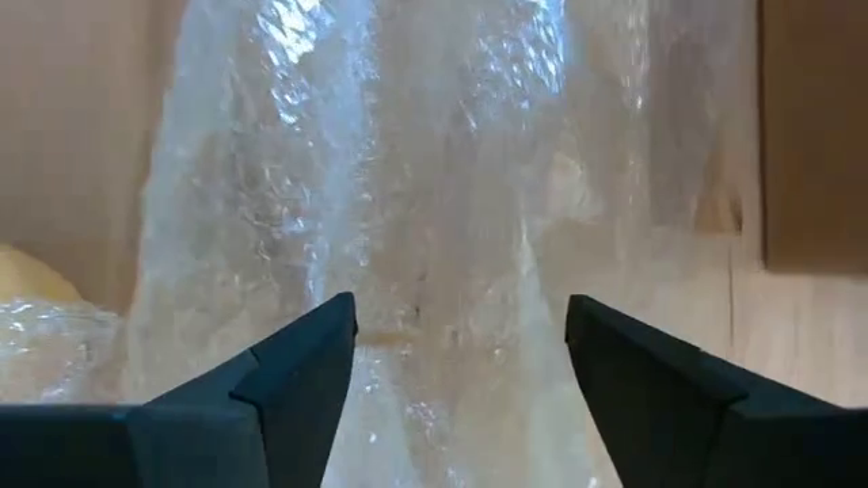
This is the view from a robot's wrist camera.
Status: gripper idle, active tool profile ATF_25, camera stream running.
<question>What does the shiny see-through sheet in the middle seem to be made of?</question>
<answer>It seems to be made of clear, crinkly plastic.</answer>
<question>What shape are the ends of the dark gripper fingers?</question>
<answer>Angular and tapered</answer>
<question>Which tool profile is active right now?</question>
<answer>The active tool profile is ATF_25.</answer>
<question>How far past the fingertips, in the pointing direction, is the wrap seen at (448, 204)? (Unit: cm)</question>
<answer>Around 7.8 cm.</answer>
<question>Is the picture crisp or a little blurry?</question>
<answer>It looks a little soft and blurry.</answer>
